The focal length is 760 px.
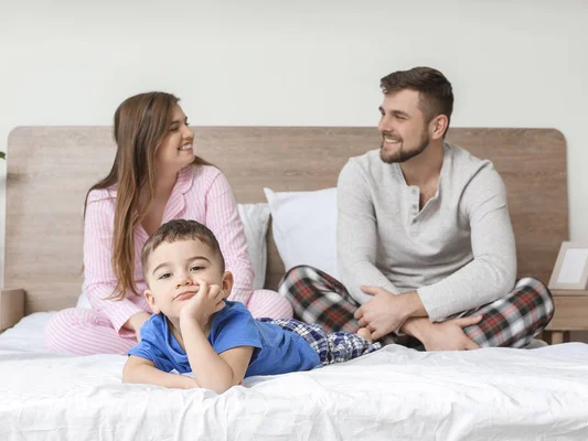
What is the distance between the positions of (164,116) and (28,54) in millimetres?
1227

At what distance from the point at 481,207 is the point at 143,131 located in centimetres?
95

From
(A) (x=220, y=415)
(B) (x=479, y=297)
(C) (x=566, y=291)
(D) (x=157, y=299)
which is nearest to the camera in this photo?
(A) (x=220, y=415)

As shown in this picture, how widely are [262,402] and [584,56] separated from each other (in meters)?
2.49

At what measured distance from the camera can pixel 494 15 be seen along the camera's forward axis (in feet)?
10.0

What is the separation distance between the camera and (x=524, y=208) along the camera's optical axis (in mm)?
3013

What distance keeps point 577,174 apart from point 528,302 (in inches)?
50.6

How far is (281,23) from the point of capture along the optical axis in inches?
119

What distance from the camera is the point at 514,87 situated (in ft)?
9.97

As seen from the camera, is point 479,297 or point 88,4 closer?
point 479,297

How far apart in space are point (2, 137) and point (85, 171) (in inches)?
14.1

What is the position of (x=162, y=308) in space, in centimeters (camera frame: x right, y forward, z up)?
(-22, 127, -15)

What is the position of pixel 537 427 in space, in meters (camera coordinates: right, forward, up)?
(0.35, 1.09, -0.30)

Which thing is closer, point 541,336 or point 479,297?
point 479,297

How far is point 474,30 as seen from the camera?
120 inches

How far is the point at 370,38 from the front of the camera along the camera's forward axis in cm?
303

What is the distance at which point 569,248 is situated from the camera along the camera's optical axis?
290 cm

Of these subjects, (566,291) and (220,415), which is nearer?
(220,415)

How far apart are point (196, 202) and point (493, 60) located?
155cm

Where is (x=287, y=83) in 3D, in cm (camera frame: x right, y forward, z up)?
(-3, 300, 54)

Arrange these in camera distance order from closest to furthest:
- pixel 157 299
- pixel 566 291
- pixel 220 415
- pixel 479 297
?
pixel 220 415, pixel 157 299, pixel 479 297, pixel 566 291

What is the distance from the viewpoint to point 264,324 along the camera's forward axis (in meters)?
1.40

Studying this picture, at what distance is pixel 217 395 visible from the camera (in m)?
1.11
